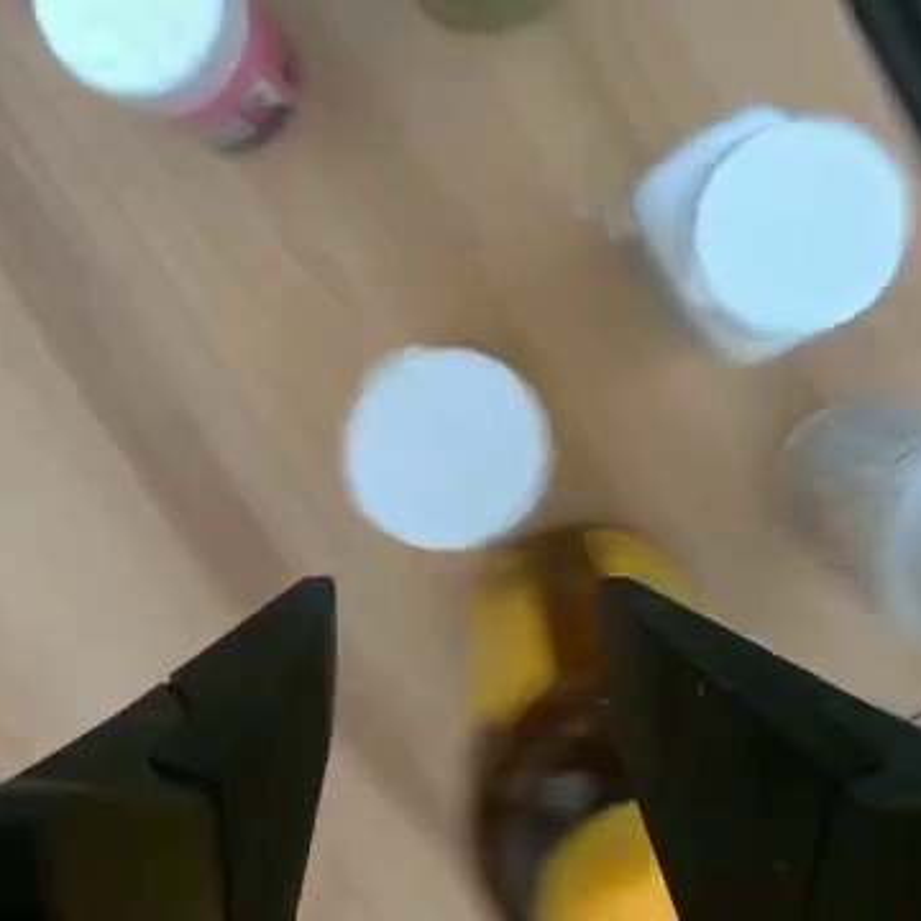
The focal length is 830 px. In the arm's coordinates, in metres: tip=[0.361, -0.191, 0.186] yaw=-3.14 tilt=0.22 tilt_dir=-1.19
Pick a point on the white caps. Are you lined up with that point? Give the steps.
White caps: pixel (446, 448)
Going straight down, the gripper lands at: (476, 498)
Gap right in the picture ≈ -0.007 m
Gap up in the picture ≈ 0.011 m
Picture right, in the arm's axes = (cos(yaw), sin(yaw)) = (cos(-3.14), sin(-3.14)) = (-1.000, -0.002)
Picture up, in the arm's axes = (-sin(yaw), cos(yaw)) = (0.002, -1.000)
Move = gap right × picture right + gap up × picture up = -0.007 × (-1.000, -0.002) + 0.011 × (0.002, -1.000) = (0.007, -0.011) m
Goal = tip + move = (0.361, -0.191) + (0.007, -0.011) = (0.368, -0.202) m
Distance to move = √(0.007² + (-0.011)²) = 0.013 m
Lined up (within 0.02 m)? 0.013 < 0.02, so yes
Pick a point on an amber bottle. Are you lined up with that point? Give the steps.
Amber bottle: pixel (558, 730)
Going straight down, the gripper lands at: (476, 498)
Gap right in the picture ≈ 0.015 m
Gap up in the picture ≈ -0.037 m
Picture right, in the arm's axes = (cos(yaw), sin(yaw)) = (cos(-3.14), sin(-3.14)) = (-1.000, -0.002)
Picture up, in the arm's axes = (-sin(yaw), cos(yaw)) = (0.002, -1.000)
Move = gap right × picture right + gap up × picture up = 0.015 × (-1.000, -0.002) + (-0.037) × (0.002, -1.000) = (-0.015, 0.037) m
Goal = tip + move = (0.361, -0.191) + (-0.015, 0.037) = (0.346, -0.154) m
Distance to move = √((-0.015)² + 0.037²) = 0.040 m
Lined up (within 0.02 m)? 0.040 ≥ 0.02, so no
